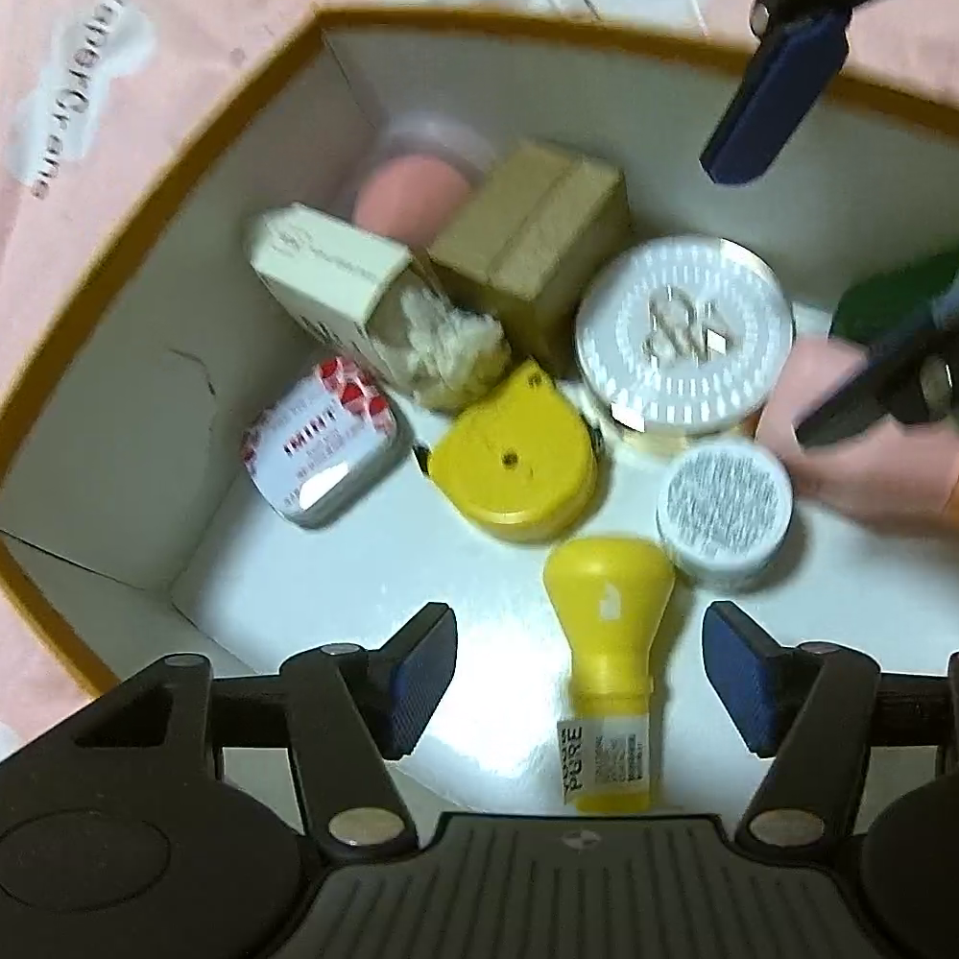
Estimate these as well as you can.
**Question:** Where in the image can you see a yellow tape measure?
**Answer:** <513, 469>

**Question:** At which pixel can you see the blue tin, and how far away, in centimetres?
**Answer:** I don't see the blue tin anywhere in the frame.

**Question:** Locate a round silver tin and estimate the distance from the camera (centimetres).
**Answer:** <686, 330>, 22.6 cm

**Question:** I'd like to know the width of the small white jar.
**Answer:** 3.9 cm

